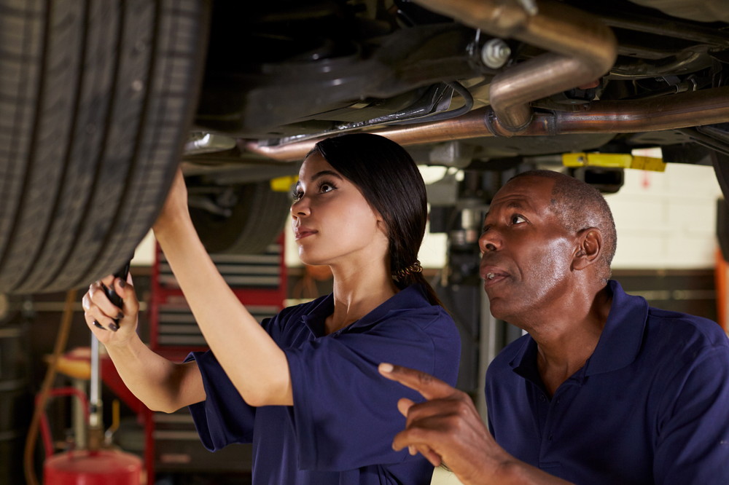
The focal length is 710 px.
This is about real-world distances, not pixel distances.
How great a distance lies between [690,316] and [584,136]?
2.23ft

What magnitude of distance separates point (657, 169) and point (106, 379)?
8.41ft

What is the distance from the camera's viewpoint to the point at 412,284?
112 cm

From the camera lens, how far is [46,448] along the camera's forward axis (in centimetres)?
336

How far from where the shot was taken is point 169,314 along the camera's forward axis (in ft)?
10.8

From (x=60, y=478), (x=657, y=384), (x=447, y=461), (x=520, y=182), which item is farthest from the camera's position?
(x=60, y=478)

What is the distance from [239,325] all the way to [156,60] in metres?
0.31

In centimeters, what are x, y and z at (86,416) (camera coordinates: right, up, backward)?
(-134, -84, -341)

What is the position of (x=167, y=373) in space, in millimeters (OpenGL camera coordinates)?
(-321, -213, -1154)

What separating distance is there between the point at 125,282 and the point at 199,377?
24cm

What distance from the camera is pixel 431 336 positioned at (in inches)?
39.3

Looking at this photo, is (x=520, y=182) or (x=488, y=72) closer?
(x=488, y=72)

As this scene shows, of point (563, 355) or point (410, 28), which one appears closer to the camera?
point (410, 28)

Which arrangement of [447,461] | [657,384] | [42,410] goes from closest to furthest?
[447,461] < [657,384] < [42,410]

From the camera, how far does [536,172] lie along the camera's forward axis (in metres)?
1.30

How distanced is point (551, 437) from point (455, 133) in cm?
57

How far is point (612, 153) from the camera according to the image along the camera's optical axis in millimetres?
1808

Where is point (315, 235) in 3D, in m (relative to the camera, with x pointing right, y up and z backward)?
(-0.07, 0.01, -1.04)

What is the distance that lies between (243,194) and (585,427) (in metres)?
1.73

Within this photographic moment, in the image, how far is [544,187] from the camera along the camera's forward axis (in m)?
1.25

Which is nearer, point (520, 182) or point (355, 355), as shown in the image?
point (355, 355)

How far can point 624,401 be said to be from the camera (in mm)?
1076

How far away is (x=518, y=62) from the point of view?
3.50ft
